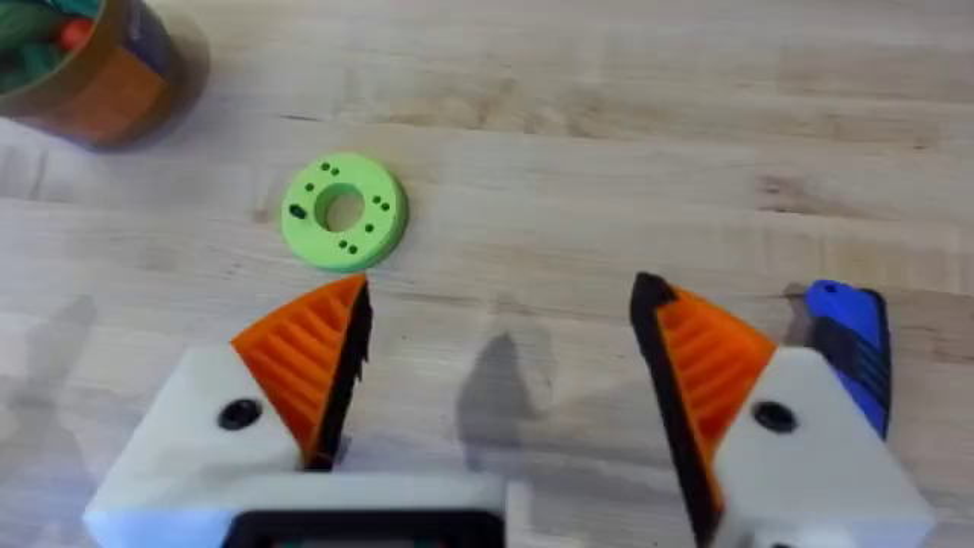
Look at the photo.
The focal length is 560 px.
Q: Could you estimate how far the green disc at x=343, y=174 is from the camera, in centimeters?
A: Approx. 40.5 cm.
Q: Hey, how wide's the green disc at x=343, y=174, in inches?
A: Approx. 3.6 in.
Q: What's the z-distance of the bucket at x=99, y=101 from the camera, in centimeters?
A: Approx. 39.3 cm.
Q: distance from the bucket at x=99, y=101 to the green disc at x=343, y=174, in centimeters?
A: Approx. 17.7 cm.
